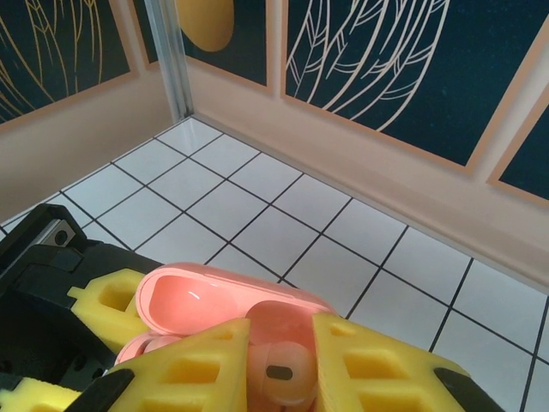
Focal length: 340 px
Looking through the camera, the open pink charging case at x=202, y=296 is about 0.097 m away.
The straight-line distance between the spot at x=306, y=207 and the open pink charging case at x=202, y=296 is 0.469 m.
The camera depth at the spot at x=175, y=291 is 0.097 m.
